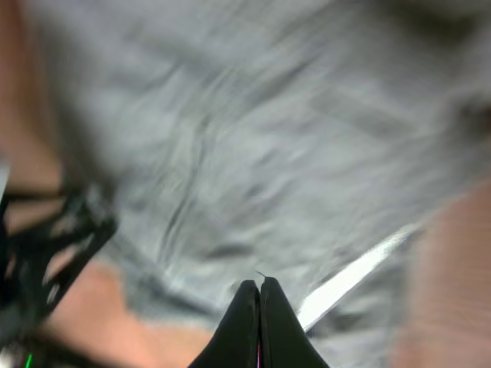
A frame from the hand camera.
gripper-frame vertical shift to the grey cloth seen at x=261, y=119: up: 2.4 cm
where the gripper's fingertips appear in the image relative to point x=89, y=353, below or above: above
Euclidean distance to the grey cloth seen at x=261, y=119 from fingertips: 12.5 cm
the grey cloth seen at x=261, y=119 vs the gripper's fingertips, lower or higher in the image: higher
